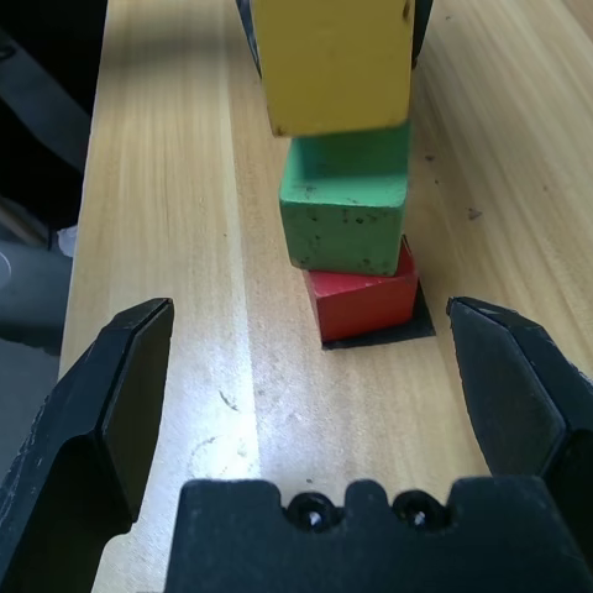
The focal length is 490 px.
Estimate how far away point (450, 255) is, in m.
0.21
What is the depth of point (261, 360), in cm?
20.5
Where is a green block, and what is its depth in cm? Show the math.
Location: (345, 179)
Endpoints: (279, 192), (404, 199)
Span in the image = √((404 − 279)² + (199 − 192)²) = 125 px
Physical span ≈ 3.7 cm
Depth = focal length × physical span / span in the image = 490 × 3.7 / 125 = 14.5 cm
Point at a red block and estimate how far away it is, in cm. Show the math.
Location: (353, 305)
Endpoints: (313, 305), (417, 276)
Span in the image = √((417 − 313)² + (305 − 276)²) = 108 px
Physical span ≈ 3.8 cm
Depth = focal length × physical span / span in the image = 490 × 3.8 / 108 = 17.2 cm
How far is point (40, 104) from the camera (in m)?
1.58
